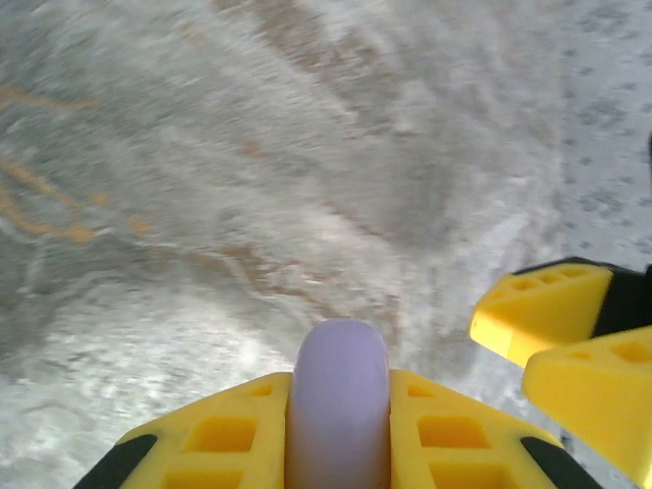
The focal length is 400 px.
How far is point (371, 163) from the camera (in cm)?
19.7
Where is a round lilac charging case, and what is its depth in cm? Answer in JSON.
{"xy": [339, 408], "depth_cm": 7.0}
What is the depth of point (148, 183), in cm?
11.7
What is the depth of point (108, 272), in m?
0.11
